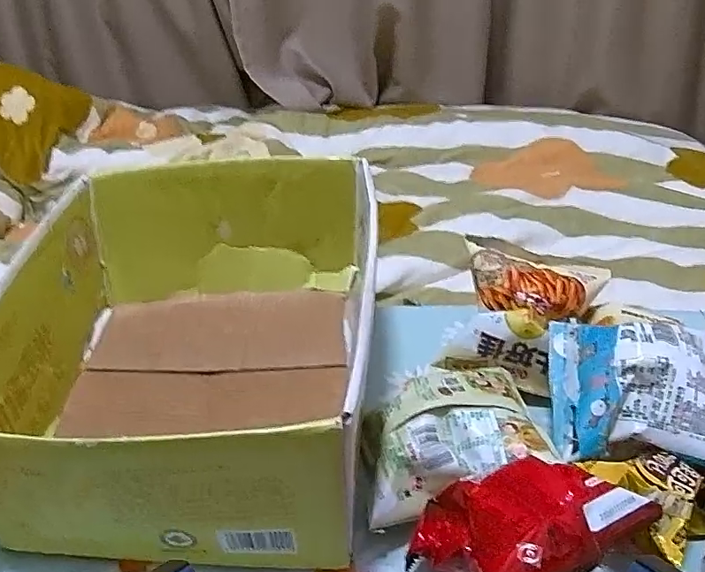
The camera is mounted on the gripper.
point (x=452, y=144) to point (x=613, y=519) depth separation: 92.4 centimeters
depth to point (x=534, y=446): 40.4 centimeters
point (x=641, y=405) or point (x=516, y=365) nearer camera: point (x=641, y=405)
